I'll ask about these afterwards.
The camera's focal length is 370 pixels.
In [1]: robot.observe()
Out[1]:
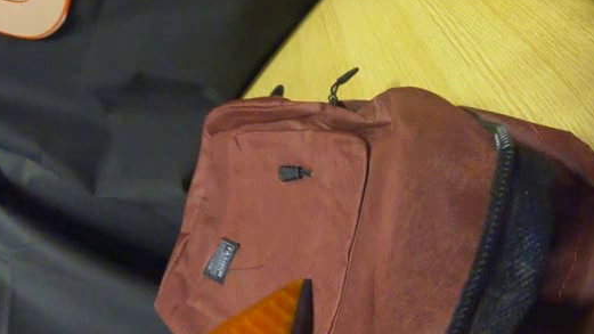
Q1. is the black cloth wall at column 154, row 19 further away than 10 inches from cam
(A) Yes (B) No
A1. (A) Yes

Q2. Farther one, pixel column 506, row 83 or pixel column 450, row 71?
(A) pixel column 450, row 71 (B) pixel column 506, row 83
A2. (A) pixel column 450, row 71

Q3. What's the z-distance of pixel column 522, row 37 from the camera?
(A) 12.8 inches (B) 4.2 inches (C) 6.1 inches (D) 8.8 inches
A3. (D) 8.8 inches

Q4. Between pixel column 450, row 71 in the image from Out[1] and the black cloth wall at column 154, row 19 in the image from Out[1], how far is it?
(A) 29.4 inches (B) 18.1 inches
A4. (B) 18.1 inches

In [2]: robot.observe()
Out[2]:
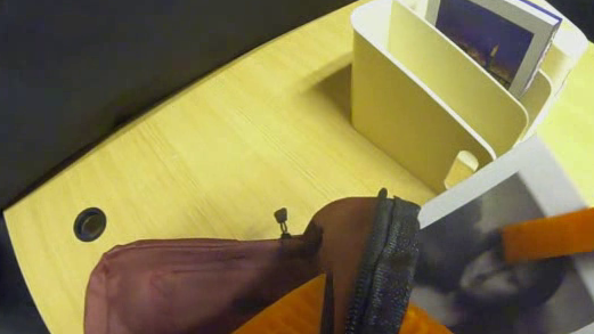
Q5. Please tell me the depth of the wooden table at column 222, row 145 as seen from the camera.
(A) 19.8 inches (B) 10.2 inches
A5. (A) 19.8 inches

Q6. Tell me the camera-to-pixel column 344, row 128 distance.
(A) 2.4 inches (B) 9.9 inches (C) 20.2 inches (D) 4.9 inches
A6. (C) 20.2 inches

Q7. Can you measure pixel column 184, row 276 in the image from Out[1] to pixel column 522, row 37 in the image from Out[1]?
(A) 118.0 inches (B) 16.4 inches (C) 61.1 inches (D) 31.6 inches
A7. (B) 16.4 inches

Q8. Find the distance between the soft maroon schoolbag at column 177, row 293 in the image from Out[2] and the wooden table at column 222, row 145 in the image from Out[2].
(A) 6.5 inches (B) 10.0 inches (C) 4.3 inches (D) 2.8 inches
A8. (B) 10.0 inches

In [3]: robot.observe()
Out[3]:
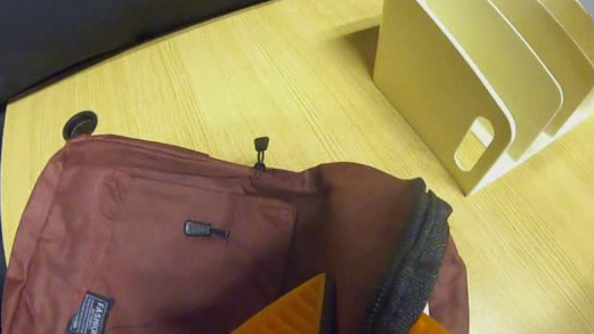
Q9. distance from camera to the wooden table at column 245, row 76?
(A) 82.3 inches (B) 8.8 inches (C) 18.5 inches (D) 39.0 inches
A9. (C) 18.5 inches

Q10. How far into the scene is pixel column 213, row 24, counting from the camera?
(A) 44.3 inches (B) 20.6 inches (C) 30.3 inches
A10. (B) 20.6 inches

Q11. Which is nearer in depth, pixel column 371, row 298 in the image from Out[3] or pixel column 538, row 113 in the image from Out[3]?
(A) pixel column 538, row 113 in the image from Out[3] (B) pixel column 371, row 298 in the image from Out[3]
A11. (B) pixel column 371, row 298 in the image from Out[3]

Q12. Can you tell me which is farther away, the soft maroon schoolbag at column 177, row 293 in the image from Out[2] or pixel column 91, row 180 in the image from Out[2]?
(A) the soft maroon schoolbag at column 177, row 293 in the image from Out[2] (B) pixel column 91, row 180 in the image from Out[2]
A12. (B) pixel column 91, row 180 in the image from Out[2]

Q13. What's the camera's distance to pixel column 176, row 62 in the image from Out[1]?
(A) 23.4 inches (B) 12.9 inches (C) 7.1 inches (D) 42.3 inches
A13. (A) 23.4 inches

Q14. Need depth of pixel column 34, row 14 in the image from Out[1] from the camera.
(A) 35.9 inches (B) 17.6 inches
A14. (B) 17.6 inches

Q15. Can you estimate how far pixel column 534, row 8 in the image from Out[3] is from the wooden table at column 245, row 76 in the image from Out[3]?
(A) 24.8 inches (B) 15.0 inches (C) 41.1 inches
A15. (B) 15.0 inches

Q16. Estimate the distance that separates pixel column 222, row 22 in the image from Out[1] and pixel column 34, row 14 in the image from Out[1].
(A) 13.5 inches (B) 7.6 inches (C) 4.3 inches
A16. (A) 13.5 inches

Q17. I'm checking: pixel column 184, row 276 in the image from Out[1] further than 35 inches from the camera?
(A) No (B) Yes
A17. (A) No

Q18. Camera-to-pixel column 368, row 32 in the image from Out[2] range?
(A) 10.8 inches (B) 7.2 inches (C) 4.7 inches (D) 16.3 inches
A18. (D) 16.3 inches

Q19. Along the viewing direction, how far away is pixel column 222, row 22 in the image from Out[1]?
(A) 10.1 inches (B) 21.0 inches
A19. (B) 21.0 inches

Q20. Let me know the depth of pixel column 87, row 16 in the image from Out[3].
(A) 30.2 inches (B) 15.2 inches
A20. (B) 15.2 inches

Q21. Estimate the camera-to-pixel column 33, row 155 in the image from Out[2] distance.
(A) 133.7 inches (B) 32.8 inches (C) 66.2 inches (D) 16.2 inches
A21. (D) 16.2 inches

